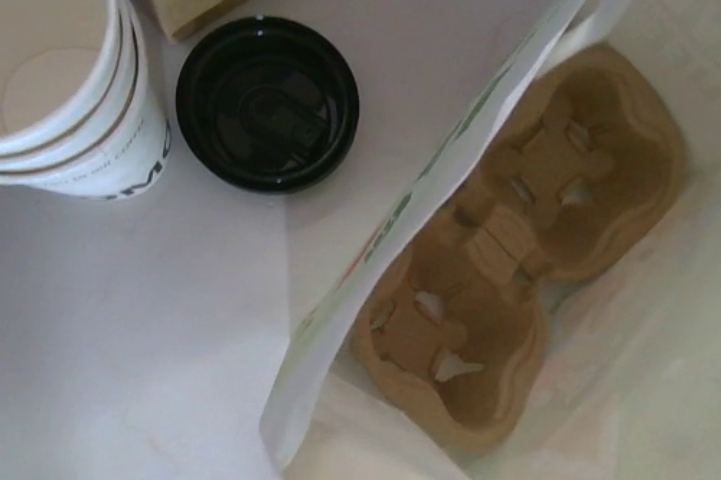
Tell me the width of the black lid in the real world. [inches] Just the number.
3.5
Estimate the distance between the camera and the black lid. [inches] Just the number.
11.7
i need the depth for the brown pulp cup carrier
[inches] Just the number.
11.0
